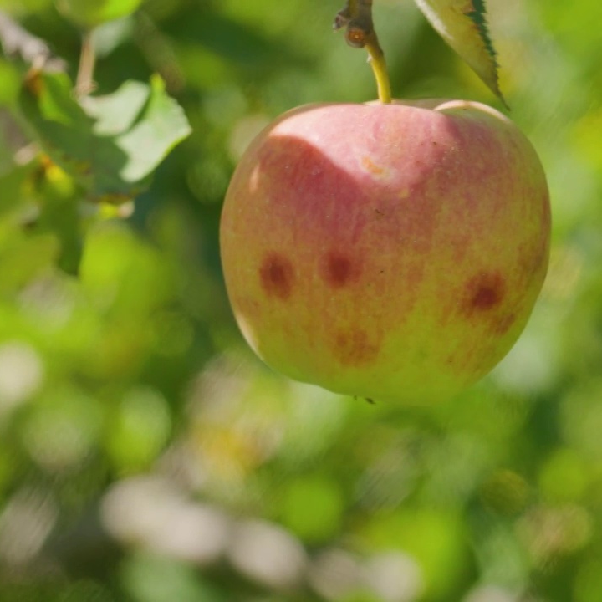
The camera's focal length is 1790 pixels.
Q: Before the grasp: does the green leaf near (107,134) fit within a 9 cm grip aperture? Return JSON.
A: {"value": true}
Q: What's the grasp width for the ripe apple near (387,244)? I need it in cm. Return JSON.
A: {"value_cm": 7.2}
